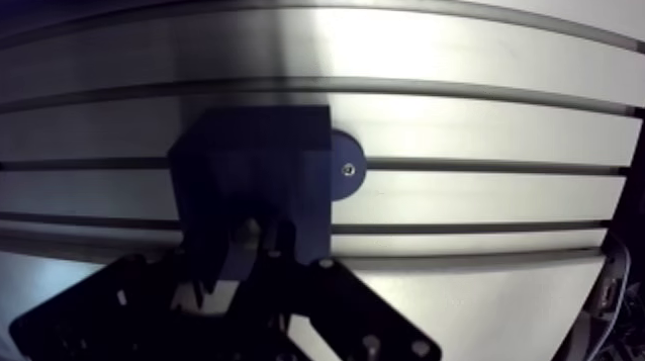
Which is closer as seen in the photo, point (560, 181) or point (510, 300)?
point (560, 181)

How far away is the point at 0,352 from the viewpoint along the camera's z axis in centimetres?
35.4

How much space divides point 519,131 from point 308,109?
0.138m

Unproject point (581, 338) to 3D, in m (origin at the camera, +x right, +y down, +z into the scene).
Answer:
(0.269, 0.161, 0.310)

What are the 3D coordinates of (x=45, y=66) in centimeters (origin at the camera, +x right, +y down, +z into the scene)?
(-18.9, -8.0, 20.8)

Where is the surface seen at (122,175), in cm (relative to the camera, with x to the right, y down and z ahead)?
(-14.0, -0.4, 24.7)

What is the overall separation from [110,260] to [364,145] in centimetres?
21.4

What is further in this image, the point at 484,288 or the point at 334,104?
the point at 484,288

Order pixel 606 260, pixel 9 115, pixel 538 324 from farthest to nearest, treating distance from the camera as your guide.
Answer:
pixel 538 324
pixel 606 260
pixel 9 115

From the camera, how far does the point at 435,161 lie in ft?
0.815

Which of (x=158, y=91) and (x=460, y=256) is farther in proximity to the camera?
(x=460, y=256)

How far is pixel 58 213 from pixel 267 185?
0.214 m

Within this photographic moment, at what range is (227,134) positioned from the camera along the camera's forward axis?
0.599ft

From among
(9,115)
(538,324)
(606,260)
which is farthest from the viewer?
(538,324)

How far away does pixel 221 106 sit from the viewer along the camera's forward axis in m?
0.225

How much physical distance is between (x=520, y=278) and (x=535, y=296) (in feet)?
0.109

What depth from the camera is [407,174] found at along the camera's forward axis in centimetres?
24.6

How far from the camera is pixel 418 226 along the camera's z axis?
0.886 ft

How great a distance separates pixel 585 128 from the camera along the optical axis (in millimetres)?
228

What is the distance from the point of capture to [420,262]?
0.902ft

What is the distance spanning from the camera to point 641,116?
0.739 ft

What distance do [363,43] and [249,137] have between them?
8.6cm

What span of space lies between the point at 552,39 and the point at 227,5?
200mm
